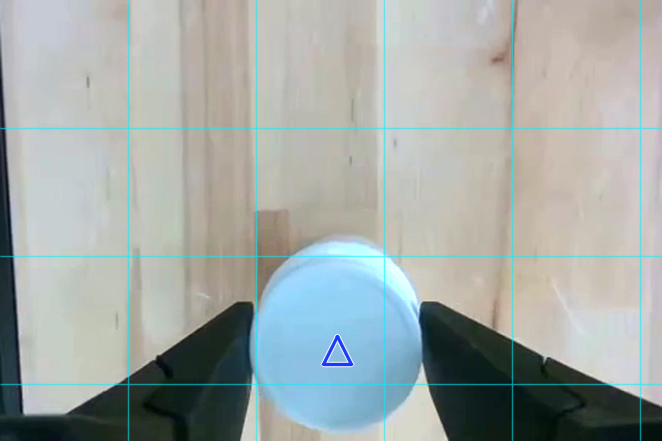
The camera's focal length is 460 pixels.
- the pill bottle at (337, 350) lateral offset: left by 0.4 centimeters
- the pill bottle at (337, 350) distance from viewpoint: 9.0 centimeters
